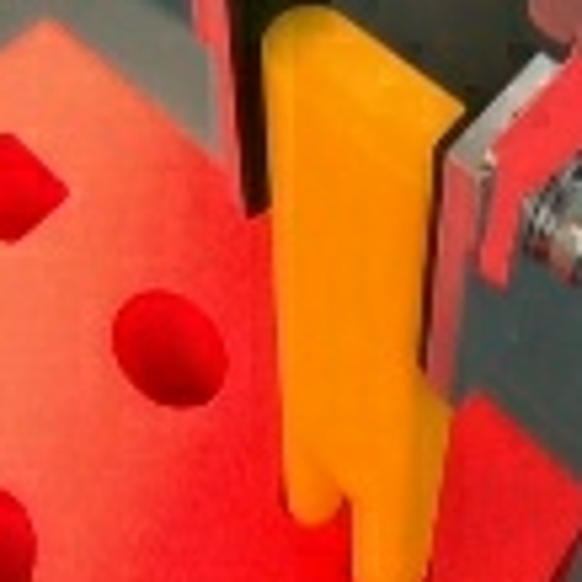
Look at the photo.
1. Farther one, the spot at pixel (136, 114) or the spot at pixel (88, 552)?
the spot at pixel (136, 114)
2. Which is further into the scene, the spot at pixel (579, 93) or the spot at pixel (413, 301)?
the spot at pixel (413, 301)
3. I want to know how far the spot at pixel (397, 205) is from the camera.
129 millimeters
